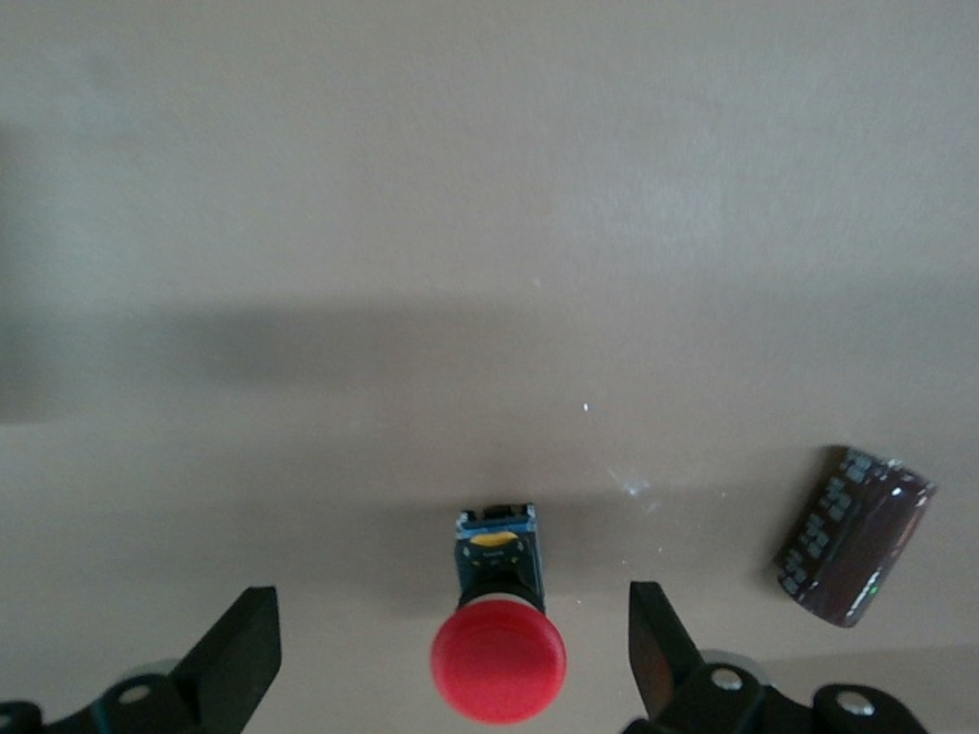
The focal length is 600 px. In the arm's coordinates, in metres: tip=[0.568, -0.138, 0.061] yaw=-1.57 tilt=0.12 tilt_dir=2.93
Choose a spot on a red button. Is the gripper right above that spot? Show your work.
Red button: pixel (497, 661)
Spot straight below the gripper: (468, 525)
Offset right in the picture: about 0.011 m
Offset up in the picture: about -0.019 m
Picture right, in the arm's axes = (cos(yaw), sin(yaw)) = (cos(-1.57), sin(-1.57)) = (0.001, -1.000)
Picture up, in the arm's axes = (-sin(yaw), cos(yaw)) = (1.000, 0.001)
Move = offset right * picture right + offset up * picture up = 0.011 * (0.001, -1.000) + (-0.019) * (1.000, 0.001) = (-0.019, -0.011) m
Goal = tip + move = (0.568, -0.138) + (-0.019, -0.011) = (0.549, -0.149) m
Distance to move = sqrt((-0.019)^2 + (-0.011)^2) = 0.022 m
Lined up (within 0.02 m)? 0.022 >= 0.02, so no
